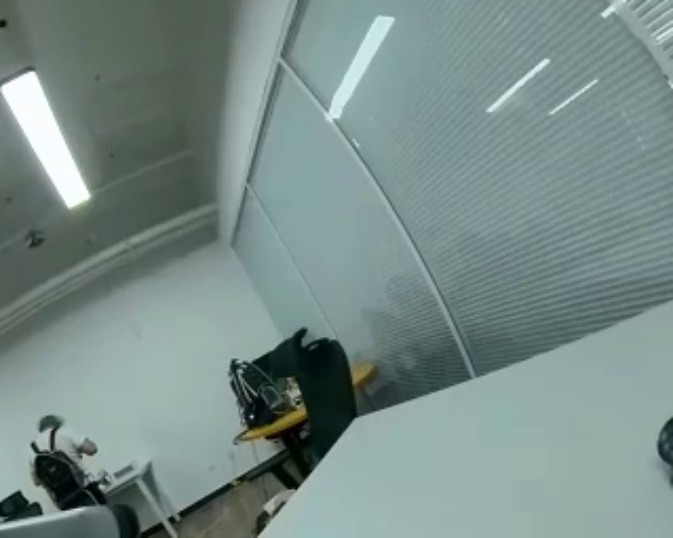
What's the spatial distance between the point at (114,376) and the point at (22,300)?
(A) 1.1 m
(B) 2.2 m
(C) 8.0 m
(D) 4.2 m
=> A
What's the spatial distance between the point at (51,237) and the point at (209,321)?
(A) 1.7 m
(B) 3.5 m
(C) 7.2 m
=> A
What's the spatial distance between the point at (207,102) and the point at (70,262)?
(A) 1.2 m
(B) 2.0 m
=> B
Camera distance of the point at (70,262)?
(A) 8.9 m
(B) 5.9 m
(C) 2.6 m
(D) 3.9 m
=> C
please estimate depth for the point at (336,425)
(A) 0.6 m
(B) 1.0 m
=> B
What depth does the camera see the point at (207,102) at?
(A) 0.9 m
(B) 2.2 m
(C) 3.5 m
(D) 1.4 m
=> B
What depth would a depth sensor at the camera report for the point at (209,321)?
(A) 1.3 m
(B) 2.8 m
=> B
